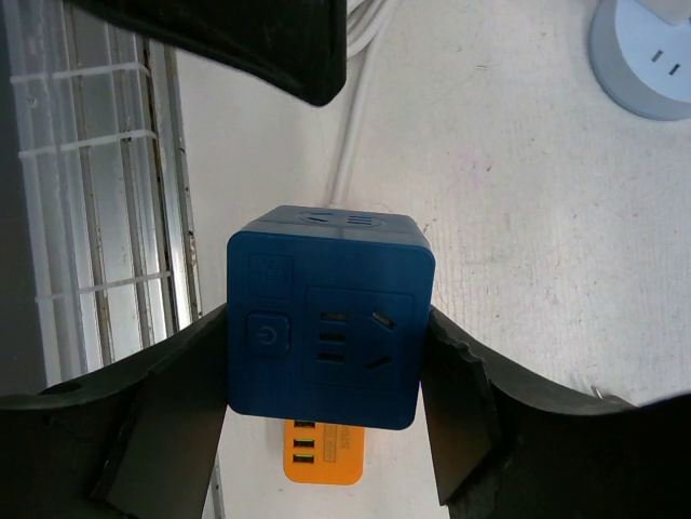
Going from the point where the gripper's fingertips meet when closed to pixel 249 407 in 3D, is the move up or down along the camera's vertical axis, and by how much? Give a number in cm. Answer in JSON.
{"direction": "down", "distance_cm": 2.6}

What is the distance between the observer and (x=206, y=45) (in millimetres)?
97

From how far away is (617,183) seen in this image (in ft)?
0.900

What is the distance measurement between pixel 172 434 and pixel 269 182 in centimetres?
21.5

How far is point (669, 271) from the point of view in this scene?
27.3 centimetres

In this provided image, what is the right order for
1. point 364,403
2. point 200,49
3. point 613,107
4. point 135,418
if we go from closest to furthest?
point 135,418
point 200,49
point 364,403
point 613,107

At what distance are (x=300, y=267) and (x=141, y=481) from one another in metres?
0.062

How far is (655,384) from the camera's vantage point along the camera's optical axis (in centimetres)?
27.5

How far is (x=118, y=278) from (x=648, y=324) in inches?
14.11

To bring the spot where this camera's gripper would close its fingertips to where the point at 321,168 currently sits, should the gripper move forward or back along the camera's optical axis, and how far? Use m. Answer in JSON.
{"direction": "forward", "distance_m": 0.133}

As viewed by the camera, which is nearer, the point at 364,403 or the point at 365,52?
the point at 364,403

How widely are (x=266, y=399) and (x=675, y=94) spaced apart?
28.3 cm

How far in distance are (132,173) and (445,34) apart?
9.13 inches

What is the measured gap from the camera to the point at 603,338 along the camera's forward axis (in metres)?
0.276

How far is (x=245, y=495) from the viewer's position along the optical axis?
288 mm

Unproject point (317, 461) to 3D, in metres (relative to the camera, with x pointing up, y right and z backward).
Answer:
(-0.118, -0.017, -0.254)

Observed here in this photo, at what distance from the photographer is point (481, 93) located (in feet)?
0.909

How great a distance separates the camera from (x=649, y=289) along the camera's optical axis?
274 millimetres

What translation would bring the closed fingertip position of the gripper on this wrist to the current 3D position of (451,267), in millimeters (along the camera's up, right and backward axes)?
(15, 76, -130)

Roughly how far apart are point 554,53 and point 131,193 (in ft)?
0.983

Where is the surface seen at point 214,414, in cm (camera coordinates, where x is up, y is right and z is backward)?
(-4.2, -3.8, -12.0)

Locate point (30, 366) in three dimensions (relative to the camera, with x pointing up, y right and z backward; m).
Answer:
(-0.070, -0.221, -0.294)

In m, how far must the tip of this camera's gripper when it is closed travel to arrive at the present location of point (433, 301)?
0.146

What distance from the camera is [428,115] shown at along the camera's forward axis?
0.279m

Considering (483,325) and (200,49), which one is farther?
(483,325)

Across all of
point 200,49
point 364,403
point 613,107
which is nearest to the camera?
point 200,49

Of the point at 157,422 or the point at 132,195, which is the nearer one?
the point at 157,422
